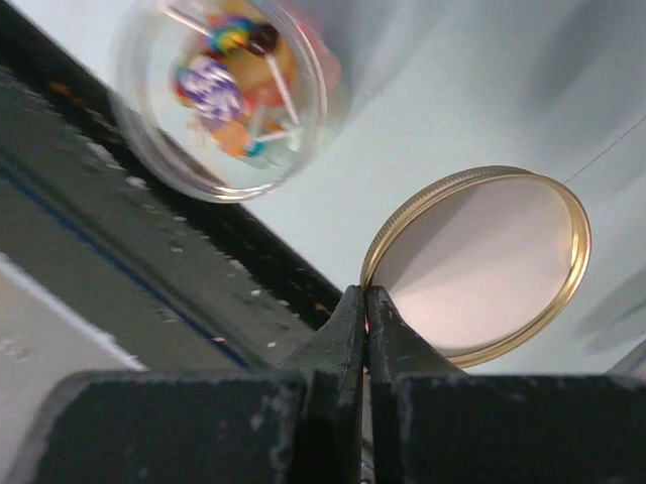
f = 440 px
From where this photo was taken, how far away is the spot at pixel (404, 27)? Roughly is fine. Around 0.20 m.
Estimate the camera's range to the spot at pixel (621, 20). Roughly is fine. It's 0.17 m away.
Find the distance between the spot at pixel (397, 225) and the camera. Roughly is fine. Maybe 0.13 m.
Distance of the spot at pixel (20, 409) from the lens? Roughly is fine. Estimated at 0.38 m.
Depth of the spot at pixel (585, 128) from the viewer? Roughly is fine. 0.19 m.
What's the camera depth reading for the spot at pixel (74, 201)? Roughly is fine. It's 0.29 m away.
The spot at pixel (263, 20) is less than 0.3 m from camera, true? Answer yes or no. Yes
